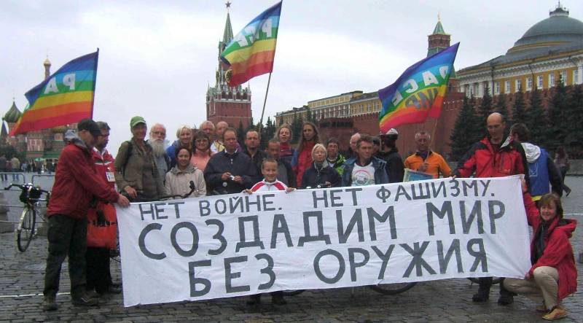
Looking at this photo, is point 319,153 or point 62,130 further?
point 62,130

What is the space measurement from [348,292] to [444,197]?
143cm

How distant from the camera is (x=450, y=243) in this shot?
607 cm

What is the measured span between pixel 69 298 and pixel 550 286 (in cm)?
469

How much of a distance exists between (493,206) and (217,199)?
2779 mm

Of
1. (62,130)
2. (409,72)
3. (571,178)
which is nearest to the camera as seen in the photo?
(409,72)

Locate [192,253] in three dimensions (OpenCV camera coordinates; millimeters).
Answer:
(-934, 869, 5773)

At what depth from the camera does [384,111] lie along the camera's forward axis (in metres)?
8.30

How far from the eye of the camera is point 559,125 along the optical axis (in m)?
47.5

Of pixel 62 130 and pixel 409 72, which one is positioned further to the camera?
pixel 62 130

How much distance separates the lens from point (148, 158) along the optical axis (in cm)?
680

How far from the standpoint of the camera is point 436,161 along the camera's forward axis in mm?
7340

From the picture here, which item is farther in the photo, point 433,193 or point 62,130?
point 62,130

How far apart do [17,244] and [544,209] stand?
7.64 m

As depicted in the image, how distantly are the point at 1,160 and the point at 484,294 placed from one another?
33.4 m

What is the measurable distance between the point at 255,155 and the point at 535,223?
10.1 feet

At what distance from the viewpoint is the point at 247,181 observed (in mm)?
6547

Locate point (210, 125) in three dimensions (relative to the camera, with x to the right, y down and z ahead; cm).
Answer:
(-115, -52, 866)

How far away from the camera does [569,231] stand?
558cm

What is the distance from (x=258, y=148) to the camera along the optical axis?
23.2ft

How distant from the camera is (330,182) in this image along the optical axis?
22.2 ft

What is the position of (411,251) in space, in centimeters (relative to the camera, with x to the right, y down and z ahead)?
(118, 89, 600)

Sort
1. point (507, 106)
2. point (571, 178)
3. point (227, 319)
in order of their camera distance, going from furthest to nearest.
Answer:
1. point (507, 106)
2. point (571, 178)
3. point (227, 319)
